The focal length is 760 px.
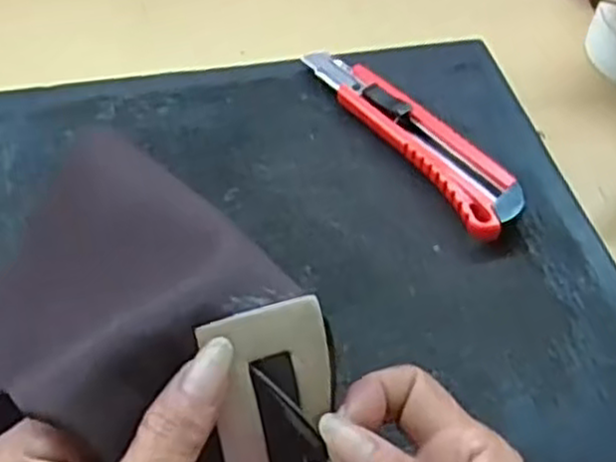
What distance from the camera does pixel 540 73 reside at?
1.751 ft

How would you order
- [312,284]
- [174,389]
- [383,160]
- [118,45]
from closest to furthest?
[174,389], [312,284], [383,160], [118,45]

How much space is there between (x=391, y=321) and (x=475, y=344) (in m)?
0.041

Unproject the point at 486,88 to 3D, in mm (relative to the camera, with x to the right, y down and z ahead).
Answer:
(109, -88, 469)

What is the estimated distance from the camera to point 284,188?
0.411 meters

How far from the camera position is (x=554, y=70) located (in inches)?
20.98

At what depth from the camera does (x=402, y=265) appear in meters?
0.390

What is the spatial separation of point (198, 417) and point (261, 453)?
31mm

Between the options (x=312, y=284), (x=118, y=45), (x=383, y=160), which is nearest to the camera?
(x=312, y=284)

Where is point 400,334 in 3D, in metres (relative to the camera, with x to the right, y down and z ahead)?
(0.044, 0.049, 0.366)

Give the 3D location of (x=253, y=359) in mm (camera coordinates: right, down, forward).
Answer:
(-17, 39, 233)

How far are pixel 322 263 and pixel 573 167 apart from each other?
19.6 centimetres

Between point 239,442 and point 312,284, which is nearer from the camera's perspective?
point 239,442

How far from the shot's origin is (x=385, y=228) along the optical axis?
40.3cm

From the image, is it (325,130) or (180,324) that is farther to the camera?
(325,130)

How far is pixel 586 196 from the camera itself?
470mm

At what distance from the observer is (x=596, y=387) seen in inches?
13.88

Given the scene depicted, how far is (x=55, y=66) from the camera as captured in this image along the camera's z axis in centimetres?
50.9

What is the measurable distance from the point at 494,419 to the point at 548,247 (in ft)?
0.347

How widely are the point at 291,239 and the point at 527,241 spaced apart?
0.125 metres

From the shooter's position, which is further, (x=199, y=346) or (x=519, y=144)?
(x=519, y=144)

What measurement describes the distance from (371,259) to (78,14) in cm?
29.7

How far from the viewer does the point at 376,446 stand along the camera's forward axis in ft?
0.741
